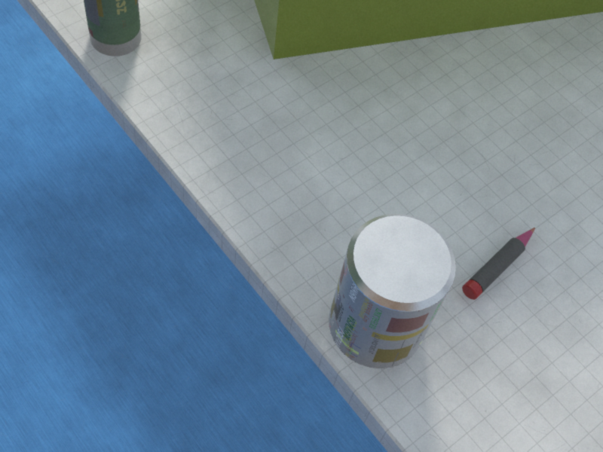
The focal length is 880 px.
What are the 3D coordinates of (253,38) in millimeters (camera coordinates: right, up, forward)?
(-45, 175, 822)

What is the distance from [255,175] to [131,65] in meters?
0.160

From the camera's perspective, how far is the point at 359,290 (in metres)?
0.580

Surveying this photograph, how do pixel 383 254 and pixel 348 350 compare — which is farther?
pixel 348 350

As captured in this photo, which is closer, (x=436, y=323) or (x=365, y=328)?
(x=365, y=328)

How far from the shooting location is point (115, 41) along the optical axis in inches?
30.65

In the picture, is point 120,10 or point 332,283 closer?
point 332,283

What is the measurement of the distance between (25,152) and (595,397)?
1.079 metres

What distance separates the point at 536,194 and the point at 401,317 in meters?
0.241

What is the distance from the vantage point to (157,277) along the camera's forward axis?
1.373 m

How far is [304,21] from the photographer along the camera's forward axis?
77.7 centimetres

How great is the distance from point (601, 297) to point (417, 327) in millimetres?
197

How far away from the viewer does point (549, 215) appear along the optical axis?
2.464 feet

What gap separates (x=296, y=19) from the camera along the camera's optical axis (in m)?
0.773

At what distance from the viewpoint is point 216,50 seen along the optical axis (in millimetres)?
810

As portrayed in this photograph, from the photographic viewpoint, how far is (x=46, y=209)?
4.646 ft

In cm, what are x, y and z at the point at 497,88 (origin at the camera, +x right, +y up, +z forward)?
(18.2, 12.7, 81.8)
